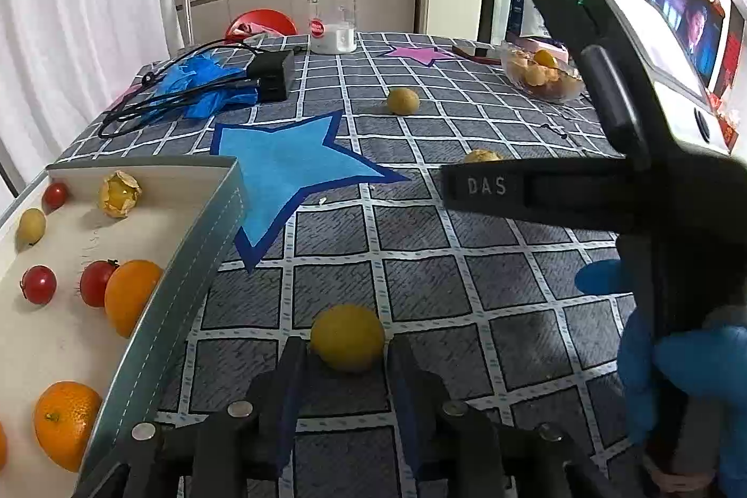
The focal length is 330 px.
<question>What would you say the width of the small round yellow fruit is? Use a full sentence.</question>
<answer>To grasp the small round yellow fruit, the gripper must open about 1.1 inches.</answer>
<question>How far from the camera would you say the small round yellow fruit is? Use a full sentence.</question>
<answer>Along the camera's viewing axis, the small round yellow fruit is 4.3 inches out.</answer>
<question>the white tray vs the husked physalis, which is further away
Use a full sentence.</question>
<answer>Depth comparison of the white tray and the husked physalis: the farther is the husked physalis.</answer>
